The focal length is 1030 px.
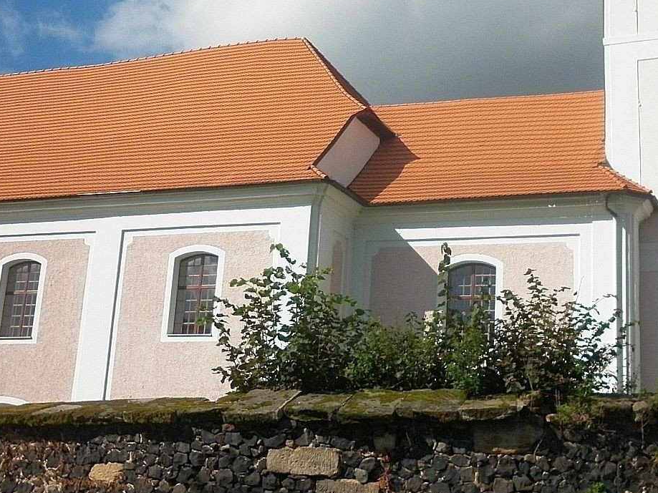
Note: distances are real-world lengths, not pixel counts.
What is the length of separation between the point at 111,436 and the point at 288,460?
6.04ft

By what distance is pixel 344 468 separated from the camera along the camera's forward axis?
9.53 meters

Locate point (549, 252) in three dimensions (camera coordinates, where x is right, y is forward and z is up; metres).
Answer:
(4.03, 18.63, -0.12)

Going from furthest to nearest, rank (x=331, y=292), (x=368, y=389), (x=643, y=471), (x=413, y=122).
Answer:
(x=413, y=122) > (x=331, y=292) > (x=368, y=389) > (x=643, y=471)

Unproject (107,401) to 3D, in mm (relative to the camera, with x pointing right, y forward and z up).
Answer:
(-2205, 10603, -1538)

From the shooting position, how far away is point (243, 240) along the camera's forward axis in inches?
760

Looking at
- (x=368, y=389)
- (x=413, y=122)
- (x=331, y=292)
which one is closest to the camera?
(x=368, y=389)

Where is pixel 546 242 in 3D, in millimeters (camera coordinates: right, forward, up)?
(3992, 18699, 66)

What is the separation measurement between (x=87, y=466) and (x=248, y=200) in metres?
9.52

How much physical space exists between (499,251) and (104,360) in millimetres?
7628

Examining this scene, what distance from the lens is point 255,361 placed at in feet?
36.9

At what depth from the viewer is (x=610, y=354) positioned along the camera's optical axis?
402 inches

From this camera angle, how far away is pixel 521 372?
9579 millimetres

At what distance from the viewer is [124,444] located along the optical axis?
10.2m

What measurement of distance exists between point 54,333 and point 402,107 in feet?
29.6

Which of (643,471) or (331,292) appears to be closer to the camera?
(643,471)

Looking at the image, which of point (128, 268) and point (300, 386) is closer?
point (300, 386)

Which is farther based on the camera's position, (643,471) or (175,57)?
(175,57)

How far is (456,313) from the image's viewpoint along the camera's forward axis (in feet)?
39.7

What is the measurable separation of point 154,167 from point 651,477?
547 inches

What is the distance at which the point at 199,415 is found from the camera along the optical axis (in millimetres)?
10007

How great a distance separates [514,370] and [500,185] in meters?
10.0

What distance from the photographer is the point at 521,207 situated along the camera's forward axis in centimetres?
1888
